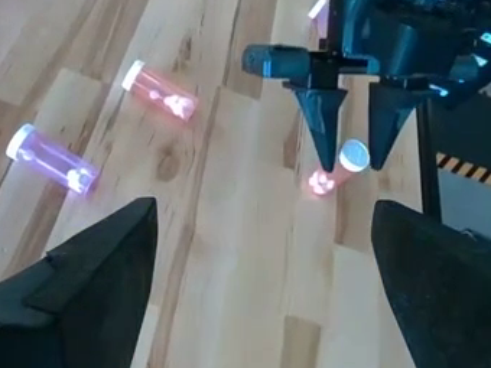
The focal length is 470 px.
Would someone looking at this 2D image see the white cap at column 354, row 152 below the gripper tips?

No.

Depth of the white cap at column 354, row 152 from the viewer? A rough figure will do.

The white cap at column 354, row 152 sits about 15 inches away.

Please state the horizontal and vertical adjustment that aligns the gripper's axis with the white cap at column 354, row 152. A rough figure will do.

It's 4 inches right and 3 inches down in the gripper's frame.

